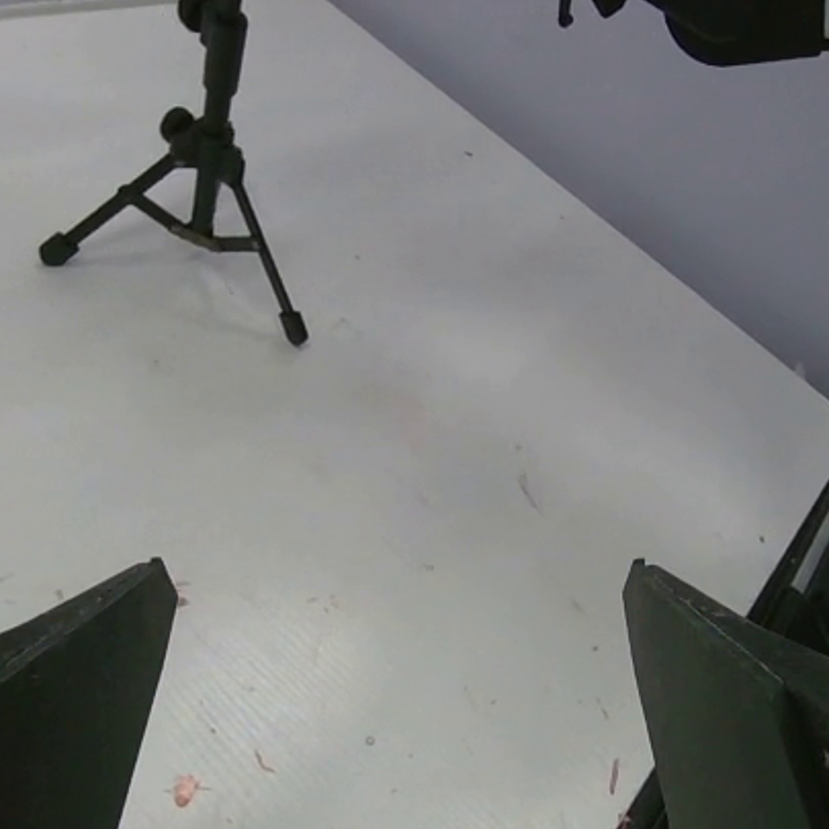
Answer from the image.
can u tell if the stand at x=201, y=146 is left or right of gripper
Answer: From the hand's current position, the stand is to the left.
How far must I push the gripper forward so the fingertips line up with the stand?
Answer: Looking down the gripper's axis, the fingertips are behind the stand by 334 millimeters.
